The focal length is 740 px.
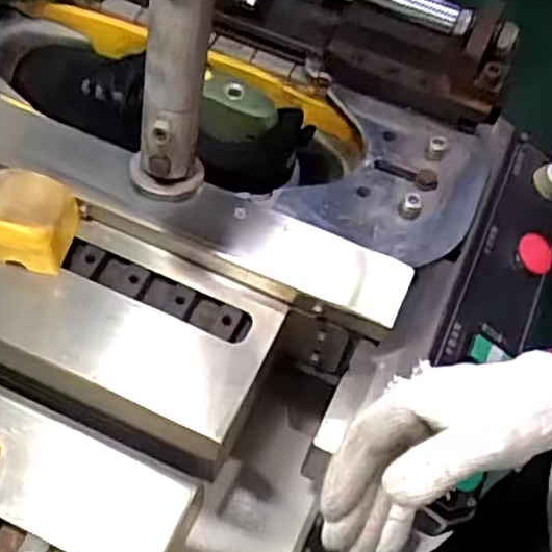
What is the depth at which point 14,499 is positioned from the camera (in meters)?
0.47

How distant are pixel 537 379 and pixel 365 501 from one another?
12.3cm

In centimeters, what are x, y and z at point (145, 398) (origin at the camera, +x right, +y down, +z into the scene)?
(-9.4, 8.8, 52.1)

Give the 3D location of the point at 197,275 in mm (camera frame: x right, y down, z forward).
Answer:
(-62, 0, 575)

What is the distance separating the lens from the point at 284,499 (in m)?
0.71

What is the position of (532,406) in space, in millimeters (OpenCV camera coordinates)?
(145, 74, 420)

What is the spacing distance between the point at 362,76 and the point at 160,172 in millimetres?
258

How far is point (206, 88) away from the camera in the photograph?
2.022 ft

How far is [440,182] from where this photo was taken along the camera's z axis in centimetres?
61.0

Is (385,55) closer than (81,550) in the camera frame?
No

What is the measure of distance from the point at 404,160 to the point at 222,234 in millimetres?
168

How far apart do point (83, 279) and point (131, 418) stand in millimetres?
113

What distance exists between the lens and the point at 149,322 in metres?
0.54

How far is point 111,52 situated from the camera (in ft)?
2.38

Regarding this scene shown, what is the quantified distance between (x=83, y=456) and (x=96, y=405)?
51 mm

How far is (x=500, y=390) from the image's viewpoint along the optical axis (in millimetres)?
430

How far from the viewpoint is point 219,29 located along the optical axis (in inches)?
27.41

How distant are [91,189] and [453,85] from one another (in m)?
0.31

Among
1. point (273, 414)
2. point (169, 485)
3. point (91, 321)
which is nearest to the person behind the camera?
point (169, 485)

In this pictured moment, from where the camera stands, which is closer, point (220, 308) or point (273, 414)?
point (220, 308)

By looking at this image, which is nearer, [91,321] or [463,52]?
[91,321]

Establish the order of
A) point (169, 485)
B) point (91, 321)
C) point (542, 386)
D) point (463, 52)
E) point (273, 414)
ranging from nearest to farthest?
1. point (542, 386)
2. point (169, 485)
3. point (91, 321)
4. point (463, 52)
5. point (273, 414)

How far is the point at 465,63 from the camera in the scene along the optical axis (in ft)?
2.04
